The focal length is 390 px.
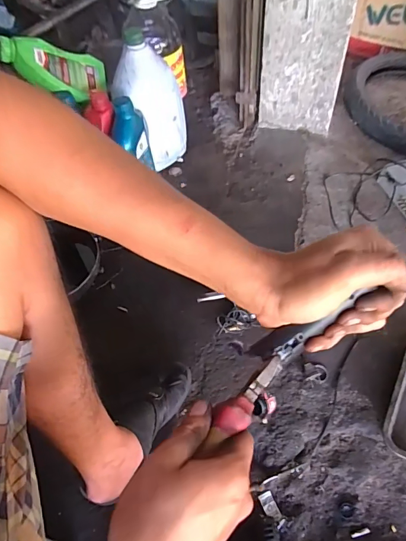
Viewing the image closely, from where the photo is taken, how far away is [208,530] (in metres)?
0.225

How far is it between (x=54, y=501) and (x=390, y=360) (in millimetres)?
720

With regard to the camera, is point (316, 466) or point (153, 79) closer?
point (316, 466)

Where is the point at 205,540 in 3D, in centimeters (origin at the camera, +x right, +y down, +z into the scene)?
(0.1, 17.3, 22.3)

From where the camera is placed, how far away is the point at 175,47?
1174mm

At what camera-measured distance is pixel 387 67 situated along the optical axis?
145.3 centimetres

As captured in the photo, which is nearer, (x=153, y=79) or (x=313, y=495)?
(x=313, y=495)

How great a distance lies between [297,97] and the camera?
3.937 feet

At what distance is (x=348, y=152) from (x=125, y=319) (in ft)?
2.742

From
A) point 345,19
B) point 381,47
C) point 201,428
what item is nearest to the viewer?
point 201,428

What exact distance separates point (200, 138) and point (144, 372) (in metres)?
0.813

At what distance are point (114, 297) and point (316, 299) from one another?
0.723m

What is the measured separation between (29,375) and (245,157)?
3.181 feet

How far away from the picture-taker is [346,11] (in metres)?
1.038

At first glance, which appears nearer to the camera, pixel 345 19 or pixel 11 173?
pixel 11 173

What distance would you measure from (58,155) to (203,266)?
132 millimetres

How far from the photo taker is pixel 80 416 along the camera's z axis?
46.8cm

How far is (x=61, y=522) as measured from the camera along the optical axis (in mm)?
632

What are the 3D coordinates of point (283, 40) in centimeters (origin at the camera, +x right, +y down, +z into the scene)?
(21.4, -56.8, 111.8)

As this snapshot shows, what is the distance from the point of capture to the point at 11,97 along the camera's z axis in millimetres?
322

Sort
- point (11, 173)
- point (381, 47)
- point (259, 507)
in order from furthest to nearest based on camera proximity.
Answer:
point (381, 47) > point (259, 507) > point (11, 173)

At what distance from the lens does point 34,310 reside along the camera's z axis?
36.6cm

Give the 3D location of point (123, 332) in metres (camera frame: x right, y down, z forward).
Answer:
(-0.172, 0.147, 0.873)
